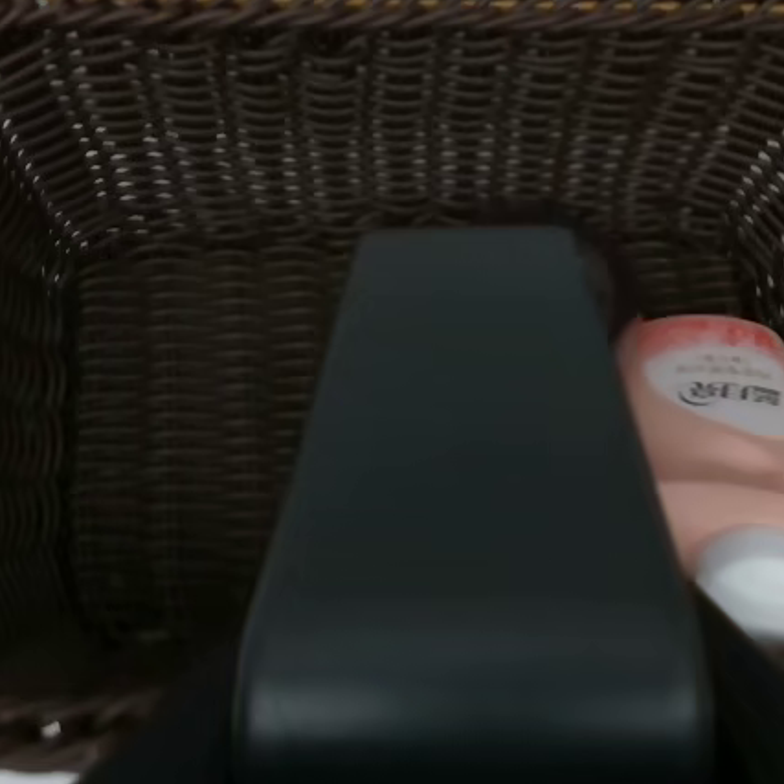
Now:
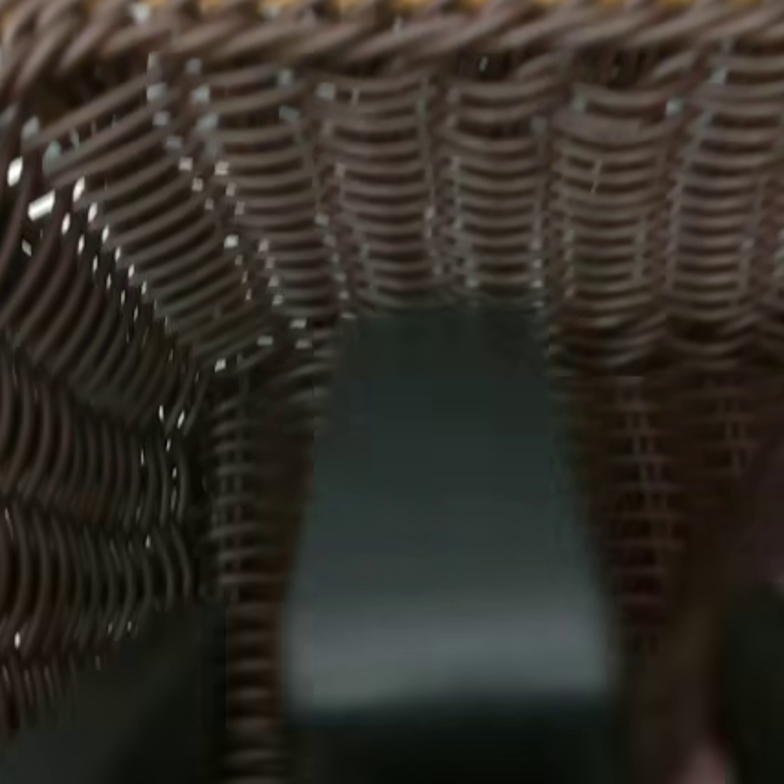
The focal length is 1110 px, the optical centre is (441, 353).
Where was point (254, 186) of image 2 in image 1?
[108, 113]
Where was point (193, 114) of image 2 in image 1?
[71, 65]
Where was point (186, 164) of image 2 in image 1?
[64, 97]
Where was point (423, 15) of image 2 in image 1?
[209, 8]
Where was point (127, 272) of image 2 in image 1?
[25, 167]
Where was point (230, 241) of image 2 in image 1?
[90, 152]
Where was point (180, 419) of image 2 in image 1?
[56, 278]
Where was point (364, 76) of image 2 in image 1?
[175, 43]
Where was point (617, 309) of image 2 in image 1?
[347, 206]
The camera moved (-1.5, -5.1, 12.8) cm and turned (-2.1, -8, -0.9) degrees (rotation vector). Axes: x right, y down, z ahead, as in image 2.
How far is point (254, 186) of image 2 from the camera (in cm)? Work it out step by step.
Same point in image 1: (108, 113)
Lens distortion: small
With the camera's turn undone = (108, 113) rotated by (2.1, 8, 0.9) degrees = (273, 74)
Parallax in y = 74 - 186 = -112 px
Pixels from centre = 74 - 353 = -279 px
Depth = (focal length * move down - pixels from centre * move ahead) / parallax = (1110 * (-5.1) - (-279) * 12.8) / (-112) = (-5661 - (-3571.2)) / (-112) = -2089.8 / (-112) = 18.7 cm
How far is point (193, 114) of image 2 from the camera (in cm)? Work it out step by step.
Same point in image 1: (71, 65)
Lens distortion: small
With the camera's turn undone = (71, 65) rotated by (2.1, 8, 0.9) degrees = (238, 28)
Parallax in y = 28 - 114 = -86 px
Pixels from centre = 28 - 353 = -325 px
Depth = (focal length * move down - pixels from centre * move ahead) / parallax = (1110 * (-5.1) - (-325) * 12.8) / (-86) = (-5661 - (-4160)) / (-86) = -1501 / (-86) = 17.5 cm
